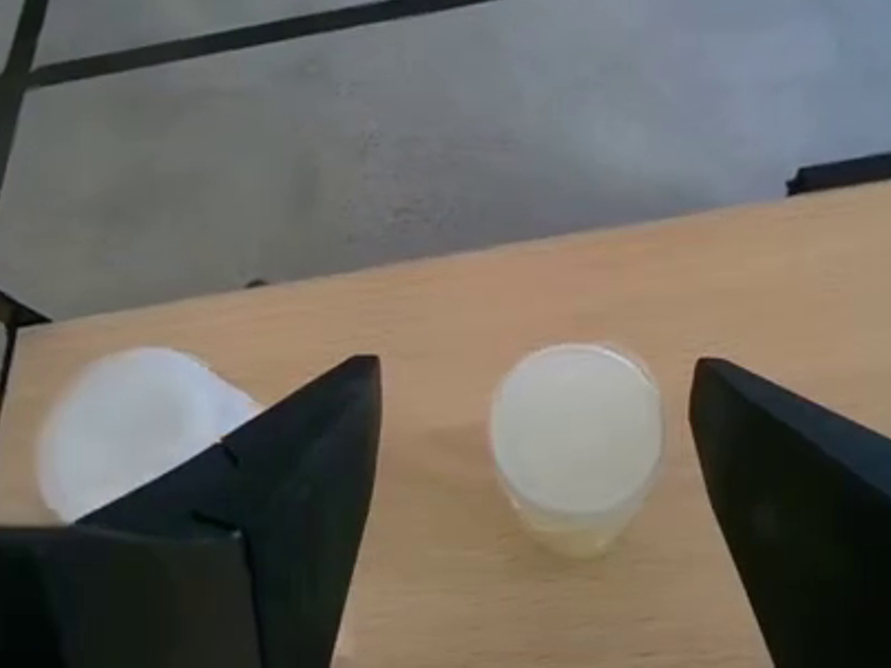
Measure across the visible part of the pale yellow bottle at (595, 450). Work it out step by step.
True size ≈ 2.5 cm
Edges: (491, 450), (662, 450)
Size in the image = 662 − 491 = 171 px
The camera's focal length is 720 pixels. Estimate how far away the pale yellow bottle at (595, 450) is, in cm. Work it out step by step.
Depth = focal length × true size / size in the image = 720 × 2.5 / 171 = 10.5 cm
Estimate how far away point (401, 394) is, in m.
0.176
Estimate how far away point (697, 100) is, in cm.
141.3
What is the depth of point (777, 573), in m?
0.081
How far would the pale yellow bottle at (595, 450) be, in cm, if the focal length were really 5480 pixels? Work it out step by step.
Depth = focal length × true size / size in the image = 5480 × 2.5 / 171 = 80.1 cm
